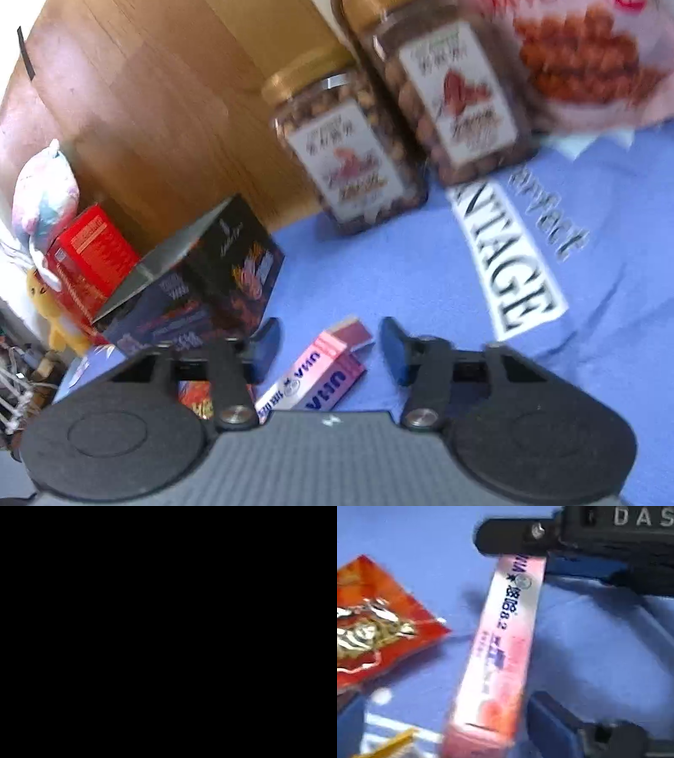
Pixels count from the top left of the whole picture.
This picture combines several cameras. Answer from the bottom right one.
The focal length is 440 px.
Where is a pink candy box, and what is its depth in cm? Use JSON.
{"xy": [498, 661], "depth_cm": 15.0}
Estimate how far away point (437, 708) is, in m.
0.170
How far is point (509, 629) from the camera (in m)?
0.161
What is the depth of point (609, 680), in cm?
19.3
